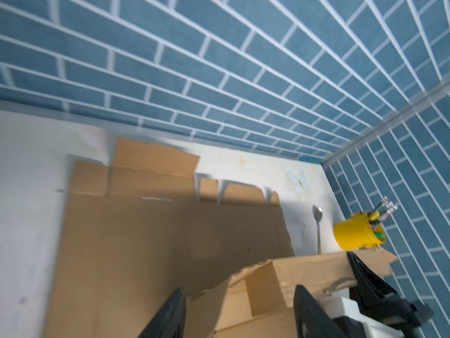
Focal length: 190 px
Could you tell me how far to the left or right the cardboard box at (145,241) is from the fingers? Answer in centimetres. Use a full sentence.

Lining my fingers up with the cardboard box at (145,241) takes a sideways move of 15.2 cm to the left.

